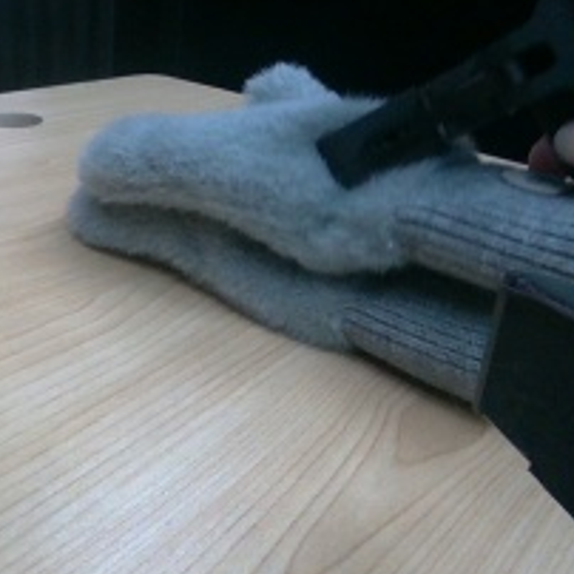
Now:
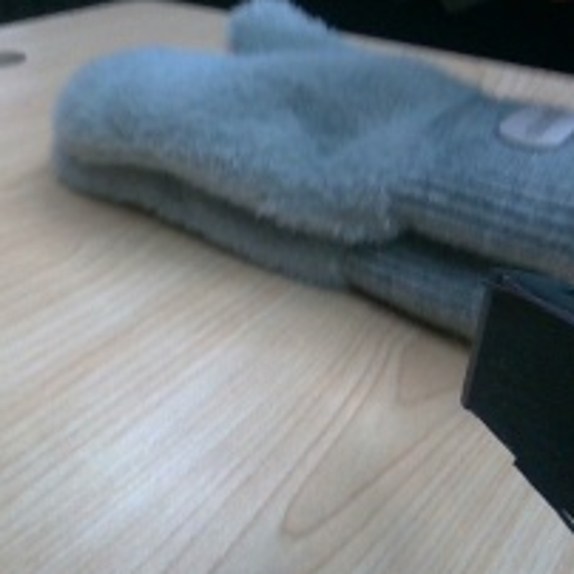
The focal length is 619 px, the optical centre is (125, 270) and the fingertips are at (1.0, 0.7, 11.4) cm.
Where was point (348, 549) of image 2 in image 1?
out of view
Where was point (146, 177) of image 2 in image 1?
[167, 224]
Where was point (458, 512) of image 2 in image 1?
[455, 569]
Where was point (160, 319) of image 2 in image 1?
[171, 371]
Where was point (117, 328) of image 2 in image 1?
[130, 377]
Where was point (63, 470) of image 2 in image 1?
[77, 507]
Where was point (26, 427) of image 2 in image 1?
[41, 466]
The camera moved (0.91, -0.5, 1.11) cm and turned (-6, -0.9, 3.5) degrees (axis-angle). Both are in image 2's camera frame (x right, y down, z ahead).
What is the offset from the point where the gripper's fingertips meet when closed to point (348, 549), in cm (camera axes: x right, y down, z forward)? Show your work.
Match in image 1: out of view, so can't triangulate
Depth ≈ 13.8 cm
Right of the camera = (x − centre x) × depth / focal length = (348 − 125) × 13.8 / 619 = 5.0 cm
Down from the camera = (y − centre y) × depth / focal length = (549 − 270) × 13.8 / 619 = 6.2 cm
From the fingertips = (right, down, depth) − fingertips = (5.0, 6.2, 13.8) − (1.0, 0.7, 11.4) = (4.0, 5.5, 2.4) cm
Is that point where the fingertips would close? no
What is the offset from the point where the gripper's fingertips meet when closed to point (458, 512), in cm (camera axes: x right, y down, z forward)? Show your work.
Match in image 1: (455, 569)
Lens distortion: small
With the camera's turn undone = (455, 569) rotated by (6, 0.9, -3.5) degrees = (469, 475)
Parallax in y = 475 − 512 = -37 px
Pixels from centre = 475 − 270 = 205 px
Depth = (focal length × move down − pixels from centre × move ahead) / parallax = (619 × (-0.5) − 205 × 1.11) / (-37) = (-309.5 − 227.55) / (-37) = -537.05 / (-37) = 14.5 cm
Right of the camera = (x − centre x) × depth / focal length = (458 − 125) × 14.5 / 619 = 7.8 cm
Down from the camera = (y − centre y) × depth / focal length = (512 − 270) × 14.5 / 619 = 5.7 cm
From the fingertips = (right, down, depth) − fingertips = (7.8, 5.7, 14.5) − (1.0, 0.7, 11.4) = (6.8, 5.0, 3.1) cm
Is that point where the fingertips would close? no
